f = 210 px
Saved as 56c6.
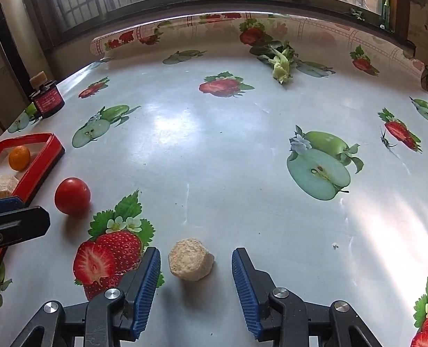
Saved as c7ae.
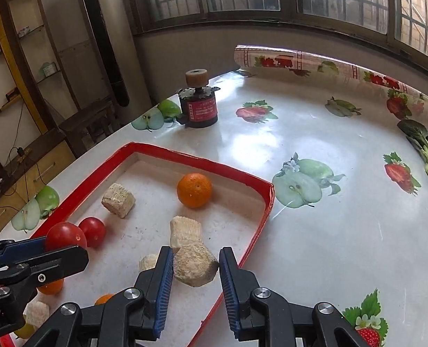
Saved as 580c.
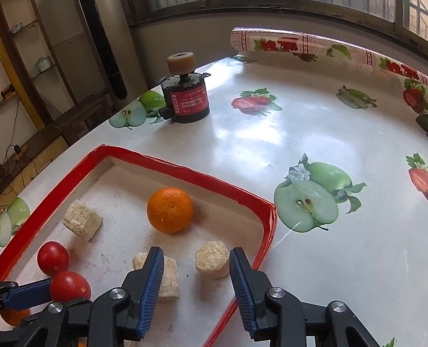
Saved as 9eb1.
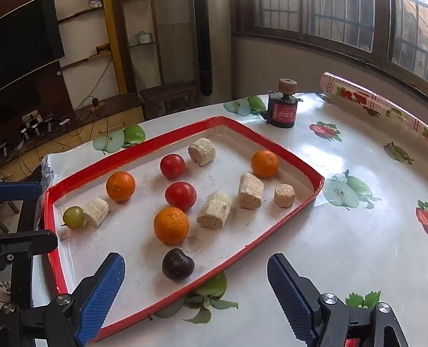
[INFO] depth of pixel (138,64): 175.2 cm
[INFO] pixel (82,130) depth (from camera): 147.5 cm
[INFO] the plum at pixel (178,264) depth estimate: 16.3 cm
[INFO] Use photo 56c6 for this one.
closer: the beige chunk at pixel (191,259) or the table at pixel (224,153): the beige chunk
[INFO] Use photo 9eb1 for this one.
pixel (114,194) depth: 22.6 cm
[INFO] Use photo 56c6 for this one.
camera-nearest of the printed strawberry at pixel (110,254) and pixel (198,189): the printed strawberry at pixel (110,254)
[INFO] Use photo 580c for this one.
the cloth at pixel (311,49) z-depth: 32.0 cm
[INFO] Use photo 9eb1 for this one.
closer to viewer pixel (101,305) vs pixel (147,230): pixel (101,305)
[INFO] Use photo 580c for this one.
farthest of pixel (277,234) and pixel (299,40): pixel (299,40)
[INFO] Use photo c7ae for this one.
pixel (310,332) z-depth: 5.7 cm
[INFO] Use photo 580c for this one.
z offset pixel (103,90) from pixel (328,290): 155.4 cm
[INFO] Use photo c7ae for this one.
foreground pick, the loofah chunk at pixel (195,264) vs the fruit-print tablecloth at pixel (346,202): the loofah chunk
